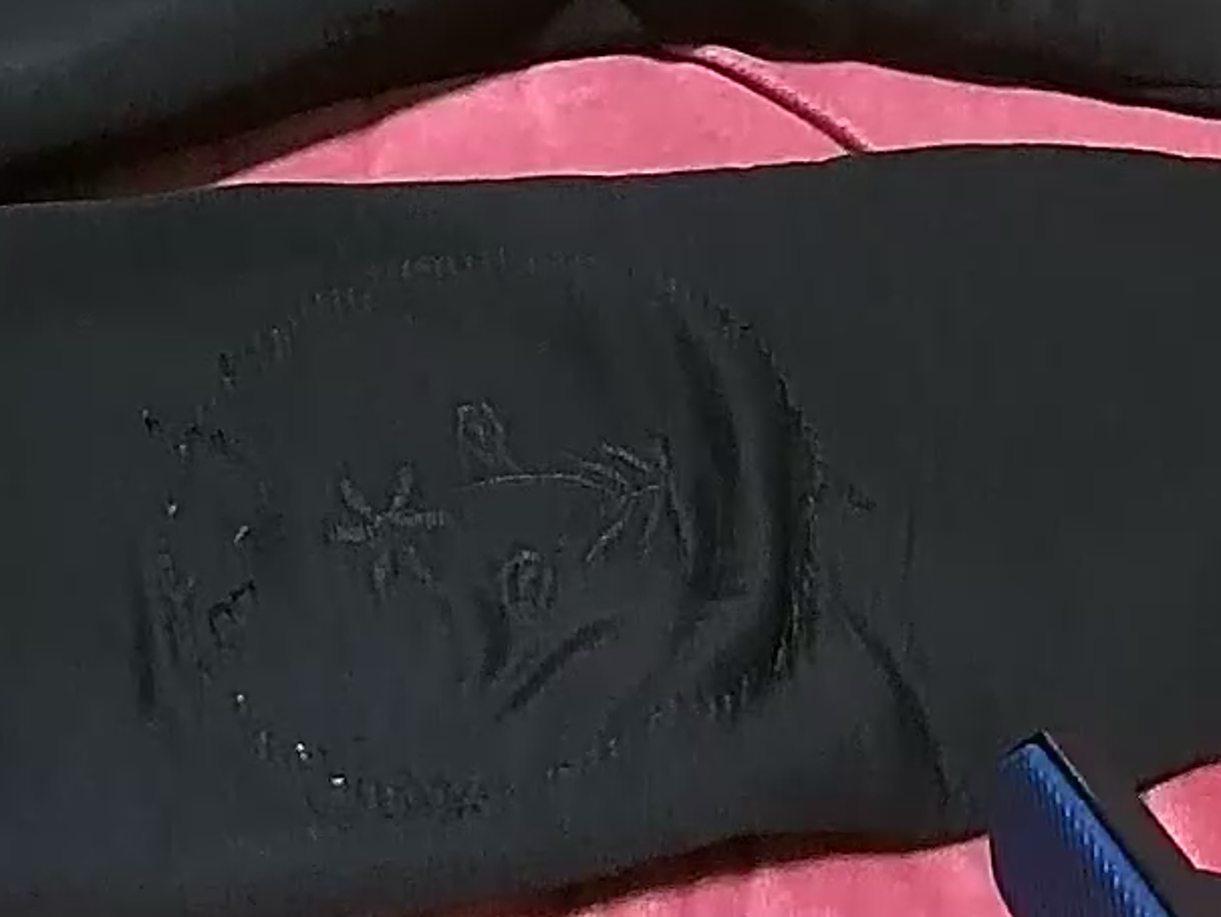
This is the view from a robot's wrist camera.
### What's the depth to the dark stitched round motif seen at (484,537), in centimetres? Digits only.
25.3

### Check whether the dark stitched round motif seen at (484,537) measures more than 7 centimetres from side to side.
yes

